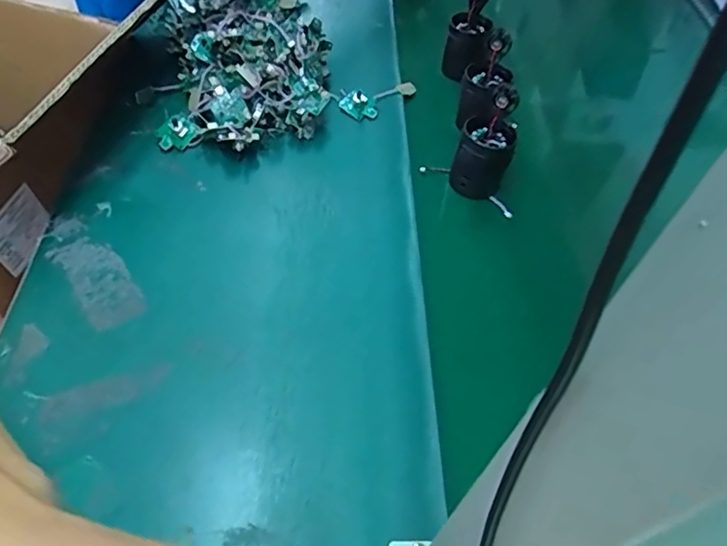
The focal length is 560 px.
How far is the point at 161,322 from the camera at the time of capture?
468mm

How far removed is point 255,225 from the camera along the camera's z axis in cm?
53.7

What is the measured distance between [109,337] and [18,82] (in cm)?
63.2

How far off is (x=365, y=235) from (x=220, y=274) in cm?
13.8

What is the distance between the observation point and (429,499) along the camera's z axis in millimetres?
386

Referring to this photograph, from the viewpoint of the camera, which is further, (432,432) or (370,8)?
(370,8)

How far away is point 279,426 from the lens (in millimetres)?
422

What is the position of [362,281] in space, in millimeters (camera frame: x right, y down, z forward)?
(-1, 7, 501)

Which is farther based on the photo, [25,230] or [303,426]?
[25,230]

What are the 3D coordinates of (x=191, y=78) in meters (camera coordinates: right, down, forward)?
(-0.197, -0.223, 0.645)

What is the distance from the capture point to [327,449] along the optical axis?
0.414m

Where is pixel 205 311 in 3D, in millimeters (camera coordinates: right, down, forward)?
(-135, 33, 482)

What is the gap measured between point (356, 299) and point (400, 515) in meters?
0.180

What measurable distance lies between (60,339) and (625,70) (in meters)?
0.929

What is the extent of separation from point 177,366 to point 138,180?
22.6 cm

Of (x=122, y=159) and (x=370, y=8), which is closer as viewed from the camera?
(x=122, y=159)

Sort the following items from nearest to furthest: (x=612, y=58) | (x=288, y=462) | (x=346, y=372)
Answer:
(x=288, y=462) → (x=346, y=372) → (x=612, y=58)

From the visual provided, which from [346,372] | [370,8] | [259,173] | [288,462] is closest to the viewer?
[288,462]

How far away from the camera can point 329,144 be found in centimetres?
63.5

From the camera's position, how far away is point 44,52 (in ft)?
2.684

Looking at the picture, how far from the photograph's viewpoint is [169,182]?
0.571m

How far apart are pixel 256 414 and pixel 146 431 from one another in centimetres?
7.8

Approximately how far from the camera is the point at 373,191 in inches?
22.75
